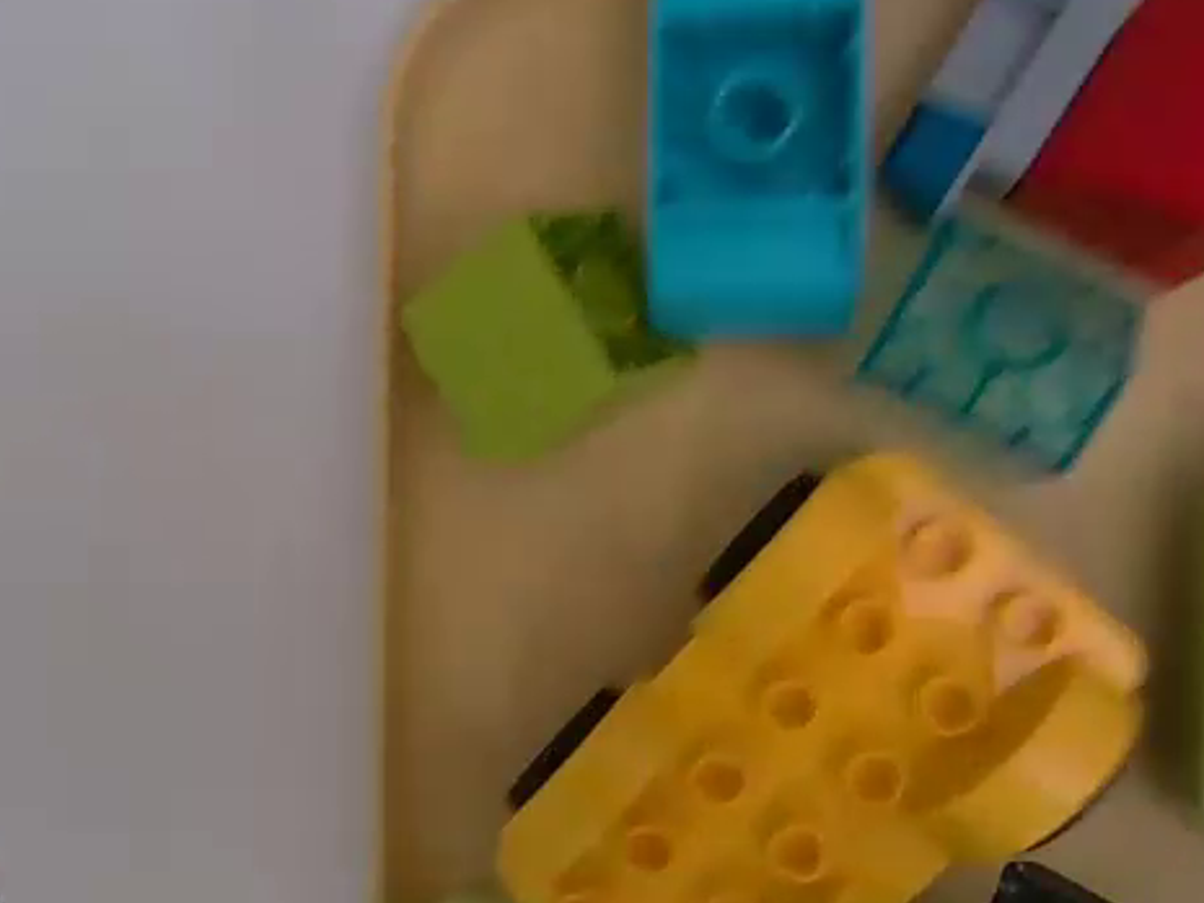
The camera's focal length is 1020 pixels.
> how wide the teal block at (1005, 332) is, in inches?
1.4 inches
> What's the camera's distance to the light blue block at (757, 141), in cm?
16.1 centimeters
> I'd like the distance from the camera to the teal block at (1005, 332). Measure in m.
0.153 meters
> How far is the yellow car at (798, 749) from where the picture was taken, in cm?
16.0 centimeters
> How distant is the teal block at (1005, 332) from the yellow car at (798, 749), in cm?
7.1 centimeters
